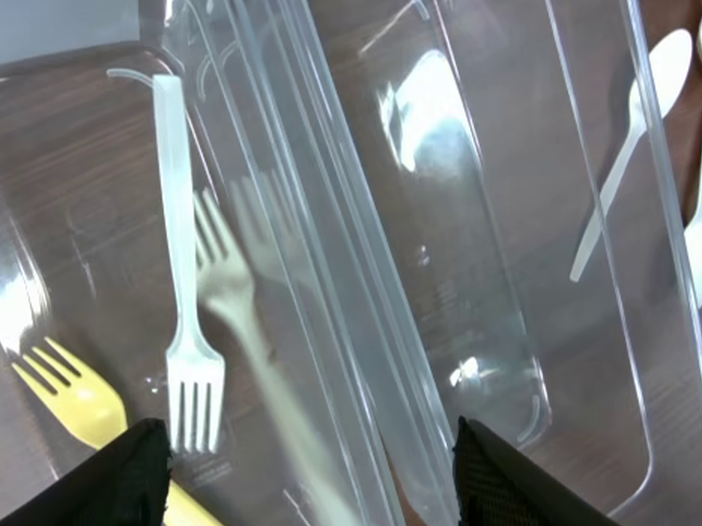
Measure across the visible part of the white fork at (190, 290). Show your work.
Actual span ≈ 17.8 cm
Edge pixels: (179, 80), (200, 451)
Span in the image = sqrt((200 - 179)^2 + (451 - 80)^2) = 372 px
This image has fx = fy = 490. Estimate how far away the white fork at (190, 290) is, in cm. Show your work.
Distance from the camera = focal length * actual span / span in the image = 490 * 17.8 / 372 = 23.4 cm
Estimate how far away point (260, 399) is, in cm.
25.0
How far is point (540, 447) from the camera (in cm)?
31.4
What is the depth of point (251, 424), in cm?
25.0
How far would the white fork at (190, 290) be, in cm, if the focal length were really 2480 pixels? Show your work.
Distance from the camera = focal length * actual span / span in the image = 2480 * 17.8 / 372 = 118.7 cm
